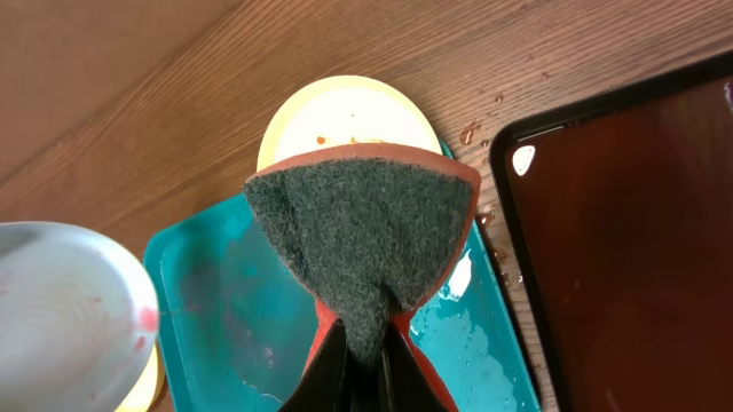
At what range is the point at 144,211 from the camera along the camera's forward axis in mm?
500

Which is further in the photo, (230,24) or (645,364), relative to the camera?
(230,24)

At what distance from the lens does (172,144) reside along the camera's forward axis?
477 millimetres

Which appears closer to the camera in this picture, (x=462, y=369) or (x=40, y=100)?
(x=462, y=369)

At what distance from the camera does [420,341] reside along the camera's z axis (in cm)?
33.6

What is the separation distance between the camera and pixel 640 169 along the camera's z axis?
0.876ft

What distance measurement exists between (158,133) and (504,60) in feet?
1.403

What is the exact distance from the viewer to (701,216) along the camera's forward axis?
0.253 metres

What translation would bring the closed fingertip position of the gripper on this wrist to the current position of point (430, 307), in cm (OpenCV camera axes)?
(6.0, 5.7, 23.9)

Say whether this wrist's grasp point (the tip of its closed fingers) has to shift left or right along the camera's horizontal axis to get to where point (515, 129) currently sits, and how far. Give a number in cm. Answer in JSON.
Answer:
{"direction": "right", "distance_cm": 12.1}

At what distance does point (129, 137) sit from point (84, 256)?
0.261m

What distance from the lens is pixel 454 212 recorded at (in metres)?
0.086

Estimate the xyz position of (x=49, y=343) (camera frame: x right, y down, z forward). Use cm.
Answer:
(-25.2, 11.2, 29.6)

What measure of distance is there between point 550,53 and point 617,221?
0.461 feet

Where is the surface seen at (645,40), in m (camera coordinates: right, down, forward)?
(0.205, -0.119, 0.268)

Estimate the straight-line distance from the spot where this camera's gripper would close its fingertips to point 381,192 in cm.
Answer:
3.9

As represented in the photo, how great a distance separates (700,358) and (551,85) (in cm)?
22.1

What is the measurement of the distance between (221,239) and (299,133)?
0.175 m

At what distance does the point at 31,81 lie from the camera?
460 millimetres

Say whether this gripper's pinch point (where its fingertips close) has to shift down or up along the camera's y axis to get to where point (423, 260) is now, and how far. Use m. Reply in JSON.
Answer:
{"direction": "up", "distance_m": 0.022}

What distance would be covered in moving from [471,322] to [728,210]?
19.4 centimetres

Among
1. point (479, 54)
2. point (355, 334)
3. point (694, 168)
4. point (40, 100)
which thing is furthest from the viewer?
point (40, 100)

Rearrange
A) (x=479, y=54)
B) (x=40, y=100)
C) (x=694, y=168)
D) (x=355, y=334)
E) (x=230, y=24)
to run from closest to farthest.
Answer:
1. (x=355, y=334)
2. (x=694, y=168)
3. (x=479, y=54)
4. (x=230, y=24)
5. (x=40, y=100)

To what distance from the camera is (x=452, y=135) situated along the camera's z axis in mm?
326

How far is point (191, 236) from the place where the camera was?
45.7 centimetres

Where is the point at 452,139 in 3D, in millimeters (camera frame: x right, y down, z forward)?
(79, -58, 326)
